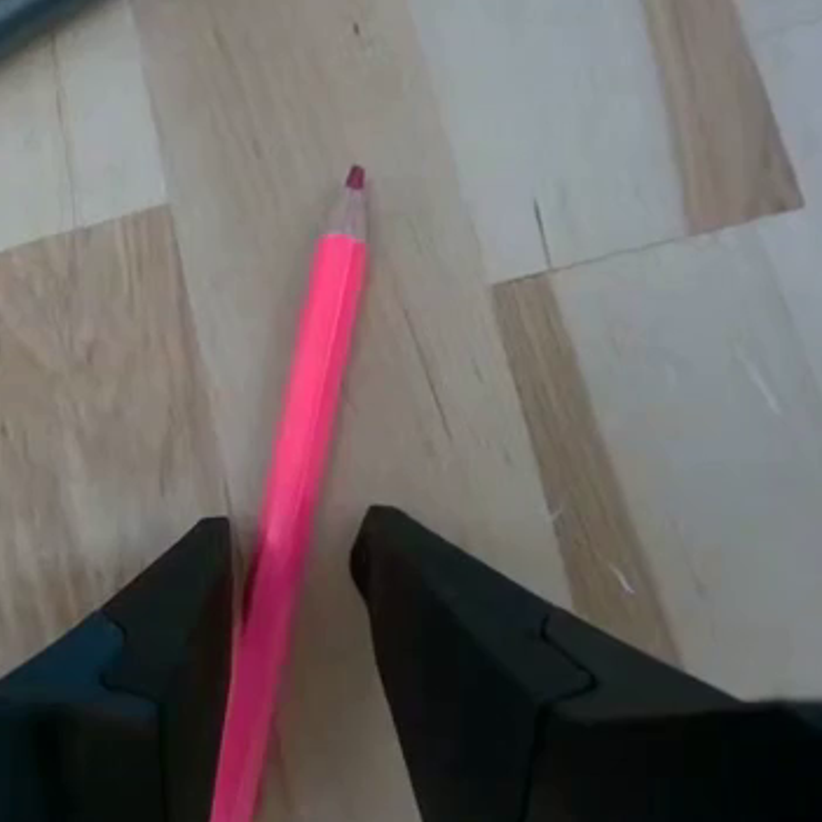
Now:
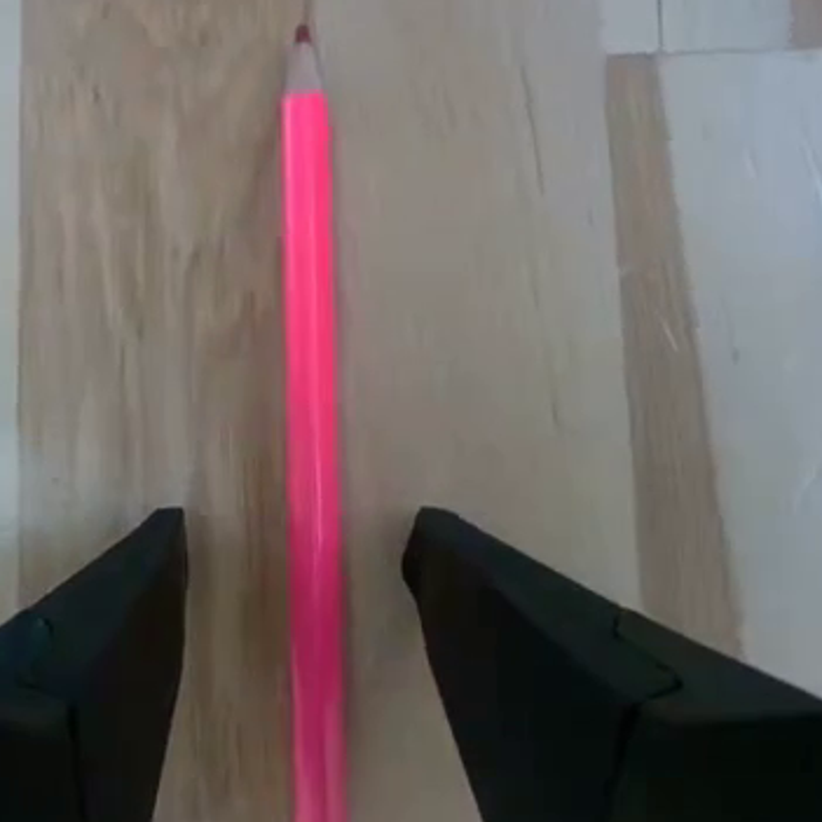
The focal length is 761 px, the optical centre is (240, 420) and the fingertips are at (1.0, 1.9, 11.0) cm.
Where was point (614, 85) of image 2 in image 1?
[505, 308]
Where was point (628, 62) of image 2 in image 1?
[517, 285]
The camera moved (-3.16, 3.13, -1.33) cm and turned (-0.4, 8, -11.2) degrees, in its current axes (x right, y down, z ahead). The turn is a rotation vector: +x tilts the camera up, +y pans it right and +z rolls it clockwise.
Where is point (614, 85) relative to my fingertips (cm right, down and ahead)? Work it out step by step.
Match in image 1: (505, 308)
Lens distortion: small
Without the rotation = (505, 308) rotated by (0.4, -8, 11.2) degrees = (408, 349)
Disparity in y = 349 - 85 = 264 px
Pixels from centre = 349 - 420 = -71 px
Depth = (focal length × move down - pixels from centre × move ahead) / disparity = (761 × 3.13 - (-71) × (-1.33)) / 264 = (2381.93 - 94.43) / 264 = 2287.5 / 264 = 8.7 cm
Right of the camera = (x - centre x) × depth / focal length = (614 - 240) × 8.7 / 761 = 4.3 cm
Down from the camera = (y - centre y) × depth / focal length = (85 - 420) × 8.7 / 761 = -3.8 cm
Offset = (right, down, depth) - fingertips = (4.3, -3.8, 8.7) - (1.0, 1.9, 11.0) = (3.3, -5.7, -2.3) cm
Between the fingers? no
